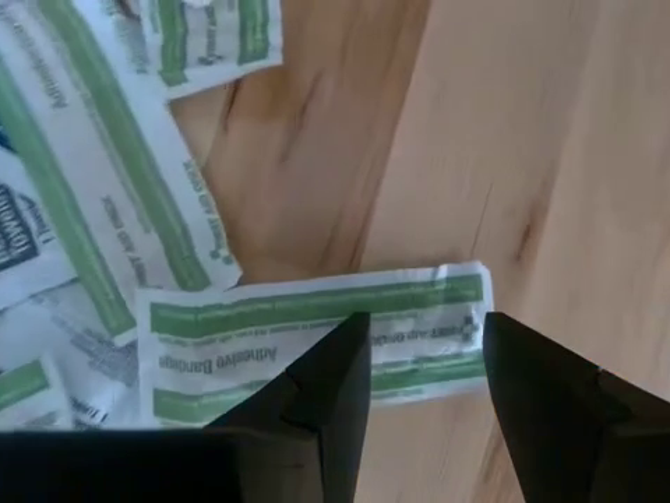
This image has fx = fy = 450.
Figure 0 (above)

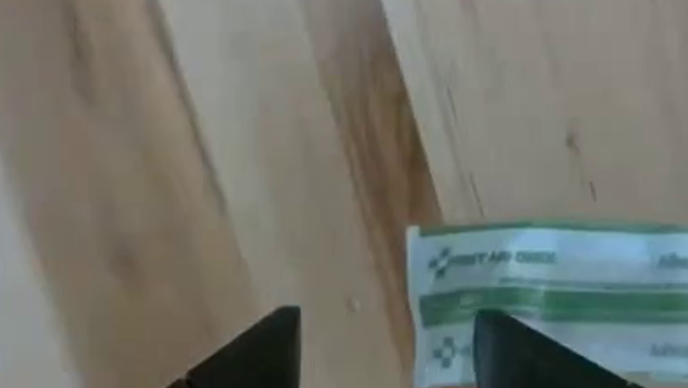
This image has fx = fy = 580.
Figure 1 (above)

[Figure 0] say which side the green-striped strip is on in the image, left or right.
Left.
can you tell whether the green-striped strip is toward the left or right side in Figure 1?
Right.
